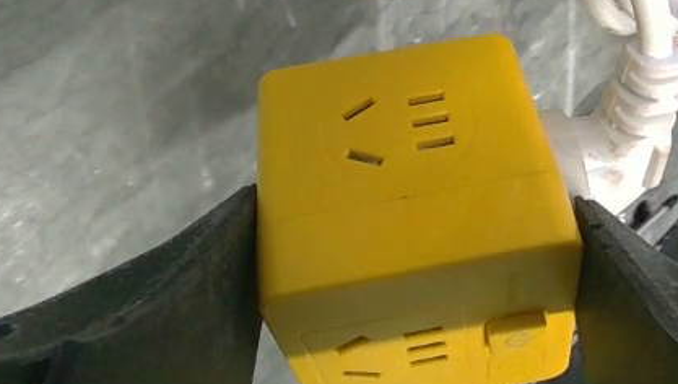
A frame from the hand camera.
> Work out whether the spot at (88, 241) or the spot at (418, 186) is the more distant one.
the spot at (88, 241)
> What's the distance from my viewpoint to the spot at (345, 228)? Roughly is fine. Don't use digits.
thirteen centimetres
> What depth would a depth sensor at the camera report for the spot at (321, 78)? Roughly is fine. Don't use digits.
fifteen centimetres
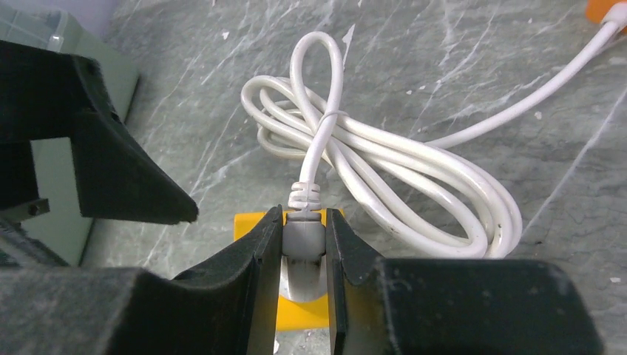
> Work out whether the spot at (173, 273) or the spot at (125, 74) is the more distant one.
the spot at (125, 74)
> What's the distance from my viewpoint to the spot at (411, 221)? Roughly is fine. Don't use digits.
fifteen centimetres
> What depth would a depth sensor at the camera report for the spot at (602, 175)? Roughly is fine. Don't use digits.
nineteen centimetres
